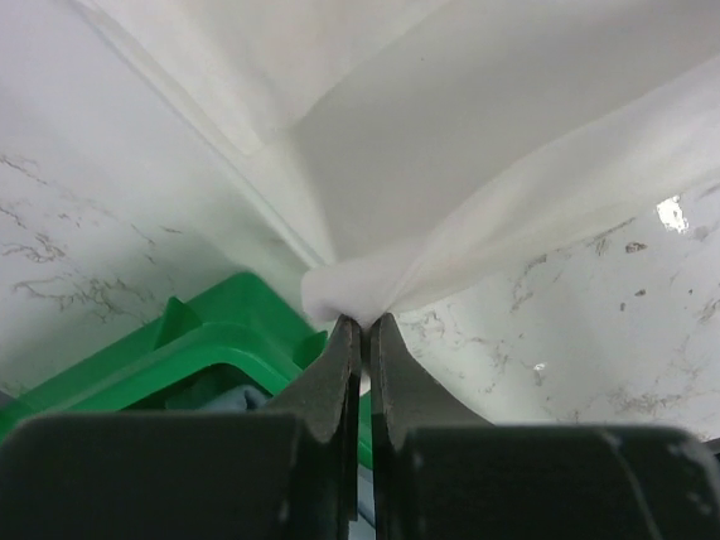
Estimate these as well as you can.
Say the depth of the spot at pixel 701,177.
Around 21 centimetres
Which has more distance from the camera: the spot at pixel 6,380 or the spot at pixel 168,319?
The spot at pixel 6,380
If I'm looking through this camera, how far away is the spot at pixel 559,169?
Around 21 centimetres
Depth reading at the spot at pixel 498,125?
Around 20 centimetres
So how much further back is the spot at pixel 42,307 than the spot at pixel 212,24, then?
Around 8 centimetres
